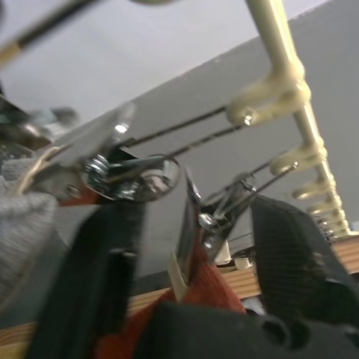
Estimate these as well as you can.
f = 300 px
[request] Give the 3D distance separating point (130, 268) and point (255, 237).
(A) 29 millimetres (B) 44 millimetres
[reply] (B)
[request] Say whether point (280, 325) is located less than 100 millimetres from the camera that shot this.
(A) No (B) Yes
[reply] (B)
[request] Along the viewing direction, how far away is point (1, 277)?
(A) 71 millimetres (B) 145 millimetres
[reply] (A)
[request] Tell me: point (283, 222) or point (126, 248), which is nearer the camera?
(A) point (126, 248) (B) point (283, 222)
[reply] (A)
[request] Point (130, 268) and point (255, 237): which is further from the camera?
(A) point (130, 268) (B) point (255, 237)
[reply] (B)
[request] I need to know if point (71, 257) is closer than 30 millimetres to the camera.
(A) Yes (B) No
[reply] (B)
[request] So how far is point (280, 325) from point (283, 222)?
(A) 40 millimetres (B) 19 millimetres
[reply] (A)
